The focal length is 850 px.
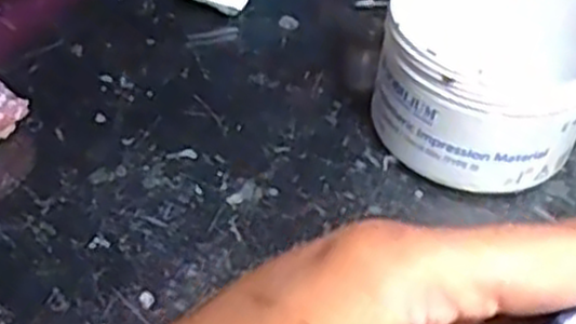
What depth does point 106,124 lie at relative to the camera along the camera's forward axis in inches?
14.53

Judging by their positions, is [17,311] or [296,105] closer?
[17,311]

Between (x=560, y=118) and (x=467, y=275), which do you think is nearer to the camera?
(x=467, y=275)

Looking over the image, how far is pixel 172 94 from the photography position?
38.6 cm

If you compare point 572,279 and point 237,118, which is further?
point 237,118

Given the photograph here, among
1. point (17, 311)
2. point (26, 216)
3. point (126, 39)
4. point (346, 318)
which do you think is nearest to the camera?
point (346, 318)

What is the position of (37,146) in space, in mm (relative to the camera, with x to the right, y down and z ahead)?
(-106, -7, 356)

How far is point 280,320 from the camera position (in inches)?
6.36

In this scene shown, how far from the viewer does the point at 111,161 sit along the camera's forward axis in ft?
1.15

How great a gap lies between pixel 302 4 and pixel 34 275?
0.21 metres

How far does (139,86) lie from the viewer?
15.26 inches

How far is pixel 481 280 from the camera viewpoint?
167 mm

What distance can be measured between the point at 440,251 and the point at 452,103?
16.6 cm

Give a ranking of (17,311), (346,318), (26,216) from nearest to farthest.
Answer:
(346,318)
(17,311)
(26,216)

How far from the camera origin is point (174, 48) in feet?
1.35

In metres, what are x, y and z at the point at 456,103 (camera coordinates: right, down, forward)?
(0.064, -0.022, 0.324)

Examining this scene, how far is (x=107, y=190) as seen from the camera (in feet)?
1.11

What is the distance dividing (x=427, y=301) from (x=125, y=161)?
8.31 inches

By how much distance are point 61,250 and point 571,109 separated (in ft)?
0.67

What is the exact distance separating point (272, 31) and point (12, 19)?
0.13 meters

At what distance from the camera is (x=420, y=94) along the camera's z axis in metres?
0.33

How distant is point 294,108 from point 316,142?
23 millimetres

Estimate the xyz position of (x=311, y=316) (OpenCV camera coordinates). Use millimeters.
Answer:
(5, 30, 161)
